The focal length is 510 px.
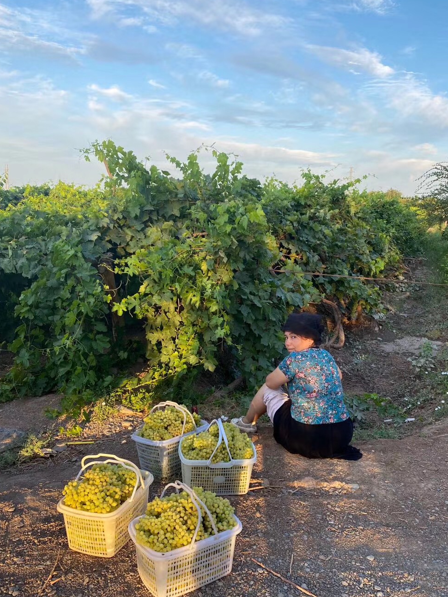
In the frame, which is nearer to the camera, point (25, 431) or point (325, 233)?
point (25, 431)

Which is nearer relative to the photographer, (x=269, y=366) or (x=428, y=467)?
(x=428, y=467)

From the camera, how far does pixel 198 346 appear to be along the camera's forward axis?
459 cm

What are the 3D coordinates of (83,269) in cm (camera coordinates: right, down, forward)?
(-127, -26, 459)

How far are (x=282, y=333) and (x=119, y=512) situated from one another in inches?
111

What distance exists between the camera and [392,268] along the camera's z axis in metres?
13.4

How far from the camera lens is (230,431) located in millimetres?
3277

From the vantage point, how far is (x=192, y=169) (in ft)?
17.2

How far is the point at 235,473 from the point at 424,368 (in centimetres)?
427

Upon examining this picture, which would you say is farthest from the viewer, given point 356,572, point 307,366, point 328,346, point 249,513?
point 328,346

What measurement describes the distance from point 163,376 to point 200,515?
248 centimetres

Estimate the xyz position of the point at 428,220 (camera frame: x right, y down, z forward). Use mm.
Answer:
(6141, -2332, 15167)

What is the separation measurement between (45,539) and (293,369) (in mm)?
1894

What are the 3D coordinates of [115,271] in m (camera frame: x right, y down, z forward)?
(-1.00, -0.25, 4.66)

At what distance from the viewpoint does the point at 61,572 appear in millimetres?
2516

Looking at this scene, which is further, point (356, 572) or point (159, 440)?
point (159, 440)

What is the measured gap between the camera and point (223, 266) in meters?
4.56

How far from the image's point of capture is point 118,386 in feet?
16.1

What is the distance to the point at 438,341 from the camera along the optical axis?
8.17m

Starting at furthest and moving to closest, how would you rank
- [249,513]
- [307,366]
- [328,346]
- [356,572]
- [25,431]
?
[328,346], [25,431], [307,366], [249,513], [356,572]

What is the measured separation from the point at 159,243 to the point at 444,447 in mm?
3016

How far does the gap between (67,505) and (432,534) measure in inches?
81.2

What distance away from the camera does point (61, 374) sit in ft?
15.4
